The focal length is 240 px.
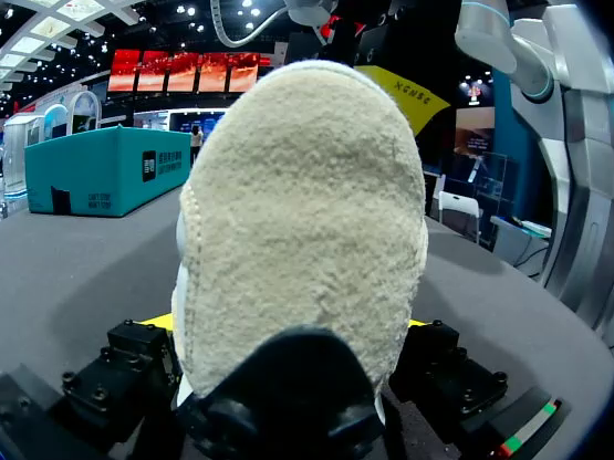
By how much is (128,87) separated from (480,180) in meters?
7.028

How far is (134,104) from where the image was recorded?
12.766ft

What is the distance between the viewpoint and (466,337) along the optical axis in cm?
13.2

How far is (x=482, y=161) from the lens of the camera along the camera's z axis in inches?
79.97

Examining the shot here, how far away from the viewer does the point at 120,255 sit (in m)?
0.181

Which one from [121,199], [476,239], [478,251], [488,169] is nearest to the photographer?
[121,199]

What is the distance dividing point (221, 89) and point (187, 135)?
5.329 m

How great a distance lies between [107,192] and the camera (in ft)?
0.842

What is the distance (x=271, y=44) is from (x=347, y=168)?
20.016ft

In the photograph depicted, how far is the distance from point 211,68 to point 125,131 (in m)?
5.788

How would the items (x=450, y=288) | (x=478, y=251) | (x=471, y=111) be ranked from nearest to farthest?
(x=450, y=288) < (x=478, y=251) < (x=471, y=111)

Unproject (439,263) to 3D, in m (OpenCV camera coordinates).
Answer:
(0.167, 0.042, 0.258)

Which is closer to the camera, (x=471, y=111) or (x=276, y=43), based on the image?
(x=471, y=111)

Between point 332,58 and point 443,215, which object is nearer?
point 332,58

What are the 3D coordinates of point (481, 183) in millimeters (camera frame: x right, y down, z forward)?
(1907, -502, 1986)

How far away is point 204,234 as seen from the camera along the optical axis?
0.161 feet

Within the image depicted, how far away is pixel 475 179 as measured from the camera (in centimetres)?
214.5

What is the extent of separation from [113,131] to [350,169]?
36.1 cm

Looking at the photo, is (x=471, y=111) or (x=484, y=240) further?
(x=471, y=111)

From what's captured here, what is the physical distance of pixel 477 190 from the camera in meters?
2.016

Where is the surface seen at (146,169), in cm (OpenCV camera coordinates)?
(-28.8, -11.0, 34.1)

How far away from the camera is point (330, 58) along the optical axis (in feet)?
0.431

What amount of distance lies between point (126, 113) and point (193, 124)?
1.855m
